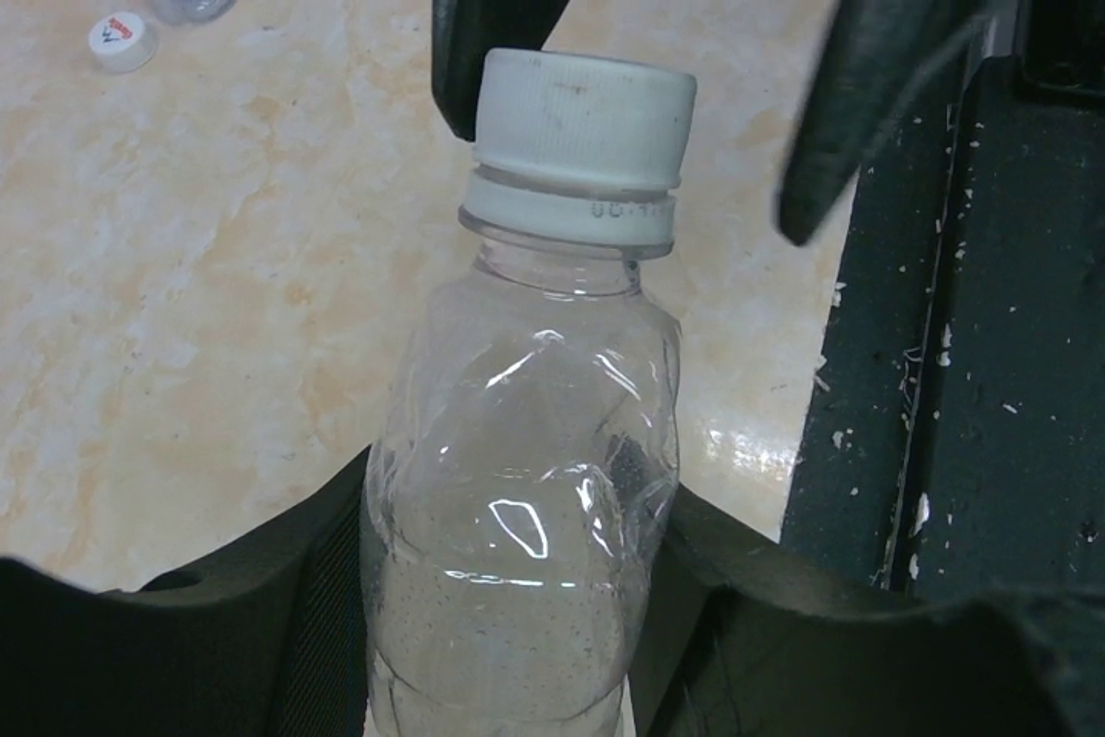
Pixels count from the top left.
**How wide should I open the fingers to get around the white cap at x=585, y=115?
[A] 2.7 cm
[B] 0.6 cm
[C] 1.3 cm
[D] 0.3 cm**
A

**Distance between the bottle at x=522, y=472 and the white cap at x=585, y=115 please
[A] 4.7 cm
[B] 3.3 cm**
A

